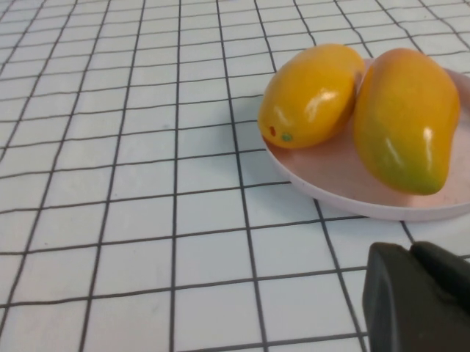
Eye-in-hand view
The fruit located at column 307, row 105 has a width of 6.1 cm.
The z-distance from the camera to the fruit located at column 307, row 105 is 29.7 cm.
